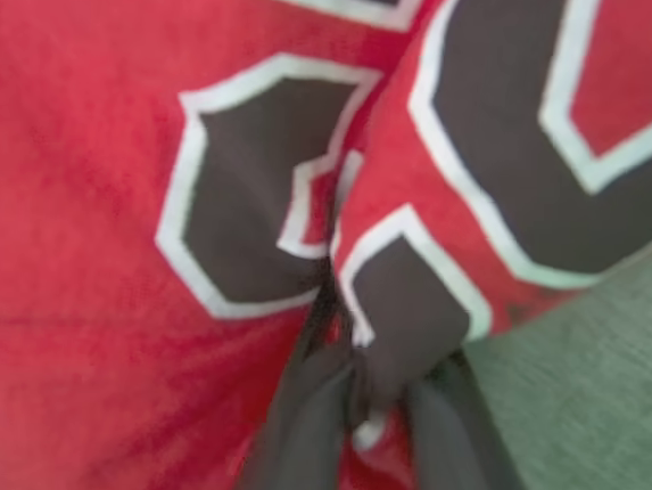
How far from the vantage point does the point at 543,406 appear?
0.257 ft

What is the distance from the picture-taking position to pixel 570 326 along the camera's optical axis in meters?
0.074

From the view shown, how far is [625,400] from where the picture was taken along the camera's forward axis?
0.244 ft

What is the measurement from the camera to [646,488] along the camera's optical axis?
0.253ft

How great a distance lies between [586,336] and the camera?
0.074 metres

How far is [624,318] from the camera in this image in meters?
0.071

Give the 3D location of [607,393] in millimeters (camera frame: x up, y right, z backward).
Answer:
(-21, 39, -75)

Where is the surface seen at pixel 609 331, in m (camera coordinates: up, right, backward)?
(-0.012, 0.038, -0.072)

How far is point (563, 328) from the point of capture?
0.244 feet

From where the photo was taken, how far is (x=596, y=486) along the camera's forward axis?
0.080 meters

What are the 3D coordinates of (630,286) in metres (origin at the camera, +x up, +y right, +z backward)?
(-0.005, 0.040, -0.070)

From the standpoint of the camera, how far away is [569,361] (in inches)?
2.96
